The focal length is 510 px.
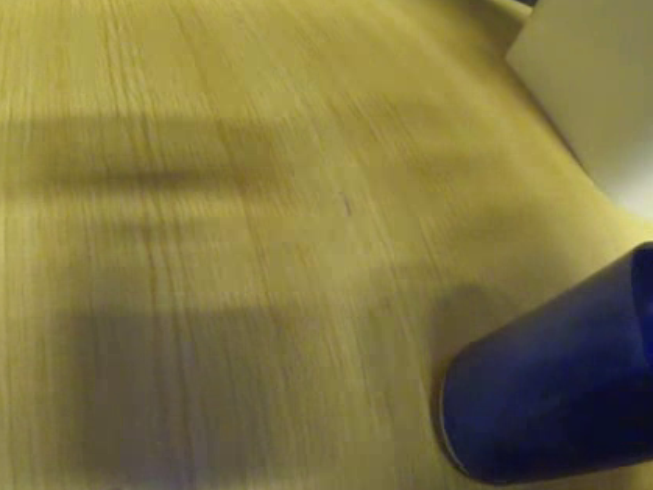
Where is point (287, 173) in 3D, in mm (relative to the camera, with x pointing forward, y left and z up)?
(238, 17, 38)

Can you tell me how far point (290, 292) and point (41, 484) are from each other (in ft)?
0.407

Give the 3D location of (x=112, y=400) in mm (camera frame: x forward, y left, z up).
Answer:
(147, 70, -59)

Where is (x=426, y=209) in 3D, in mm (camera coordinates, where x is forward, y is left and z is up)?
(262, -54, 22)

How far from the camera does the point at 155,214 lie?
0.196 metres

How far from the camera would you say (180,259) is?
18.8 centimetres

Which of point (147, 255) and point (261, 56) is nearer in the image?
point (147, 255)

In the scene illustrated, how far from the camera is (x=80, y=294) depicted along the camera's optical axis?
0.536ft

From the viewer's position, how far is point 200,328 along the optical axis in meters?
0.175

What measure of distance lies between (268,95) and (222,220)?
10.7cm

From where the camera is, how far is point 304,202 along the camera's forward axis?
23.1cm

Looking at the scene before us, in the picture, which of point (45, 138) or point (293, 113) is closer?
point (45, 138)

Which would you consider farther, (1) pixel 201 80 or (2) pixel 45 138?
(1) pixel 201 80

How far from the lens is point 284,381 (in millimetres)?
176

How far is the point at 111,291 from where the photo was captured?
16.9cm

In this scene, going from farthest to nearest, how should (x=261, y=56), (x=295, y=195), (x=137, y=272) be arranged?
(x=261, y=56) > (x=295, y=195) > (x=137, y=272)

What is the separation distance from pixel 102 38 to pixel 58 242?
173 mm

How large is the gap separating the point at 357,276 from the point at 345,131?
10.4cm

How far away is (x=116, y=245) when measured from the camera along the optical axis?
0.181 metres

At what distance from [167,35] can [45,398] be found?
256 millimetres

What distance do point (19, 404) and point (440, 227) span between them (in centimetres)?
21.6

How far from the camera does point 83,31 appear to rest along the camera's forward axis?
0.262m

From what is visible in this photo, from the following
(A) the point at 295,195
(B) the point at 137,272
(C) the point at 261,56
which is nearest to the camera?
(B) the point at 137,272
